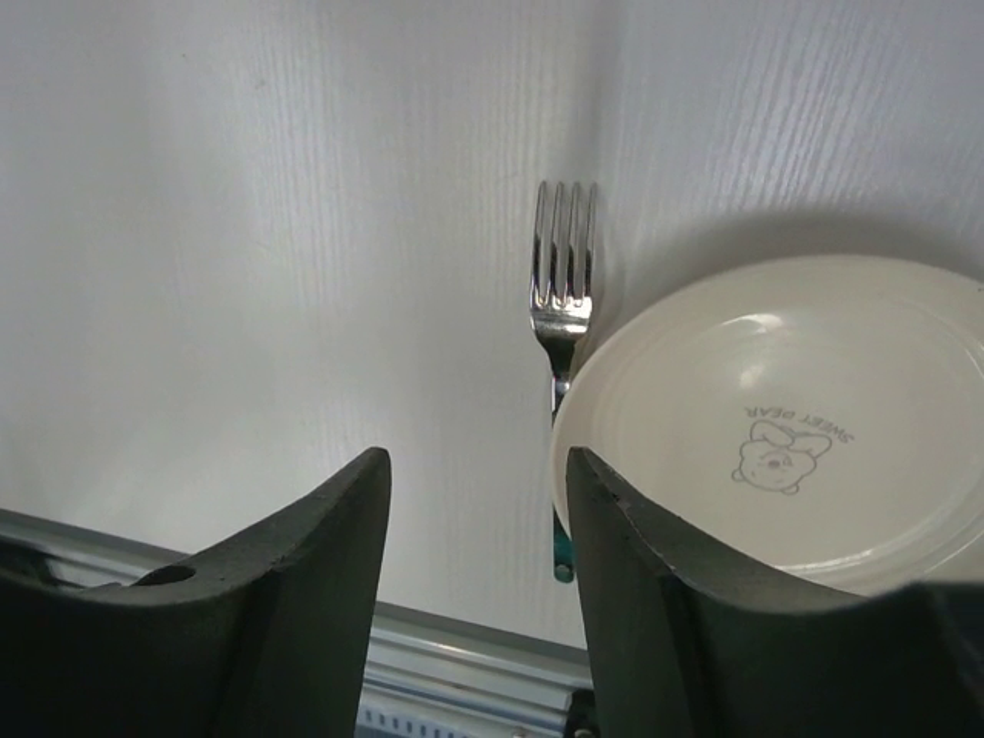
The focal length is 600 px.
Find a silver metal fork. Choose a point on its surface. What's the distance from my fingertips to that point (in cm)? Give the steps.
Where the fingertips would meet: pixel (476, 456), depth ≈ 14.9 cm
Silver metal fork: pixel (565, 216), depth ≈ 23.2 cm
Forward = object depth - fingertip depth = 23.2 - 14.9 = 8.3 cm
Right of the fingertips ≈ 3.2 cm
Down from the fingertips ≈ -8.1 cm
Distance = √(forward² + right² + down²) = √(8.3² + 3.2² + (-8.1)²) = 12.0 cm
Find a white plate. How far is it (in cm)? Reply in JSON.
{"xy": [794, 403], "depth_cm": 25.2}
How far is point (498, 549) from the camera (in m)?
0.341
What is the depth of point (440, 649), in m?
0.405
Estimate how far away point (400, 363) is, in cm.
28.7
